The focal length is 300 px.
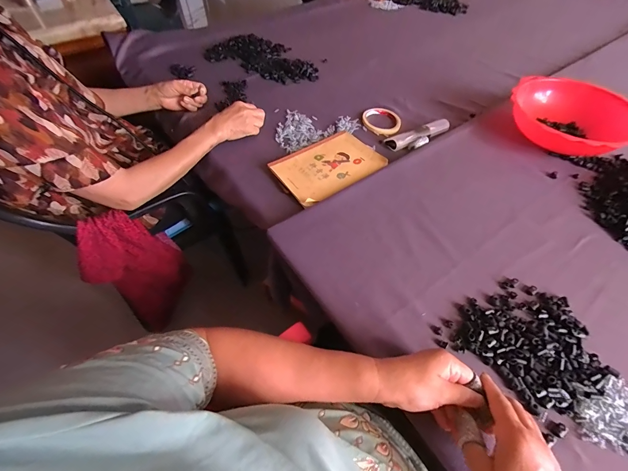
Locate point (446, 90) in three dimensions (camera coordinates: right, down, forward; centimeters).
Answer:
(35.9, -39.4, 82.5)

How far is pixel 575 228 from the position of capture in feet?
1.748

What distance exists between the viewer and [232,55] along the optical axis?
0.942 metres

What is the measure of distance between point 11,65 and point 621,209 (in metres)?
1.016

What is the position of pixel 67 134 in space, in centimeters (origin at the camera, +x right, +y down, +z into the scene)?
(-38.0, -15.5, 46.6)

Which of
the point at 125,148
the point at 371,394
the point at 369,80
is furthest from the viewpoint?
the point at 369,80

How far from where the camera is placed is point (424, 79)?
86.7 cm

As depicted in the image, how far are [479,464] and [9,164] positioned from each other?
2.243ft

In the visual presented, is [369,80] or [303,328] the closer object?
[303,328]

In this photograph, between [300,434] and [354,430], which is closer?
[300,434]

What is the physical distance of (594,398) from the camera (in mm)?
365

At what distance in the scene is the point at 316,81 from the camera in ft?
2.848

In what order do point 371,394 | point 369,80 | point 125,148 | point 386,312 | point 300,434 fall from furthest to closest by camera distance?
point 369,80 > point 125,148 > point 386,312 > point 371,394 > point 300,434

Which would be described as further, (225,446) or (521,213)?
(521,213)

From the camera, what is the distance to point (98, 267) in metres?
0.579

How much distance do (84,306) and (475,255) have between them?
1704 mm

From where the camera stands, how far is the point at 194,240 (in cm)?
81.2

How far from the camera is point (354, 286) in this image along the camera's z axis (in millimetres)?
465

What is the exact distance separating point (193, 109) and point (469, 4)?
1.244 m

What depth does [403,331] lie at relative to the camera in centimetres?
41.0

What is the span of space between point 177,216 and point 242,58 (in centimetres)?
54.0

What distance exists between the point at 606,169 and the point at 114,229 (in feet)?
3.251

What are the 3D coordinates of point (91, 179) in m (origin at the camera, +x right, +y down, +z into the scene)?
(-0.360, -0.091, 0.491)
